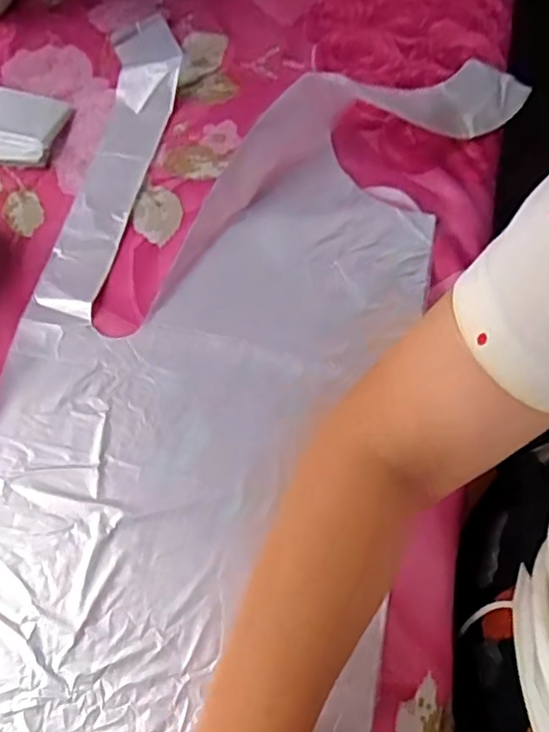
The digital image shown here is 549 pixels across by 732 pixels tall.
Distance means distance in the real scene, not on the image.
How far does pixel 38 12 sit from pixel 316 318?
1.488 feet

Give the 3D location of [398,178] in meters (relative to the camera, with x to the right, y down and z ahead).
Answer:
(0.099, -0.141, 0.586)

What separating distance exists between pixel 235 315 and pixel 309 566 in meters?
0.27

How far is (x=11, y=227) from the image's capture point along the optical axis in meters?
0.55

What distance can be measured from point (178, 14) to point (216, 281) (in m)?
0.33

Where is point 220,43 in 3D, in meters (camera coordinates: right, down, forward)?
(-0.058, -0.282, 0.681)

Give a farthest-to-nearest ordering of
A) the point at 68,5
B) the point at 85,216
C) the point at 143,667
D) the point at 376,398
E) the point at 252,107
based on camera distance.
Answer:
the point at 68,5 → the point at 252,107 → the point at 85,216 → the point at 143,667 → the point at 376,398

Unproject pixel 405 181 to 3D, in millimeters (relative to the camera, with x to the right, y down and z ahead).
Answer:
(104, -138, 584)

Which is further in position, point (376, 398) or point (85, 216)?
point (85, 216)

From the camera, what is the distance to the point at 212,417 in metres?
0.45

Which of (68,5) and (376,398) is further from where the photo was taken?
(68,5)

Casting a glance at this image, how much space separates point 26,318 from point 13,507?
0.16m

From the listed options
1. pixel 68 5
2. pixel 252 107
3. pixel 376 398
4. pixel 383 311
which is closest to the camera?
pixel 376 398

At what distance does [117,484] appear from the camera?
1.353 feet

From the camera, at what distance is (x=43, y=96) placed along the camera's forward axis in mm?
633

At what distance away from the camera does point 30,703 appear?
32.1 cm

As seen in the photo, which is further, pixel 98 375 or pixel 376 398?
pixel 98 375

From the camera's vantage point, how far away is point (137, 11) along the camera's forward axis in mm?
715

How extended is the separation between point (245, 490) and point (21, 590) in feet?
0.54

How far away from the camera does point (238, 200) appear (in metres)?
0.56

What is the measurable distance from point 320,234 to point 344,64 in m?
0.20

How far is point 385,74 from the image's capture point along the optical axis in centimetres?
66.1

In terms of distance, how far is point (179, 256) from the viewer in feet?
1.75
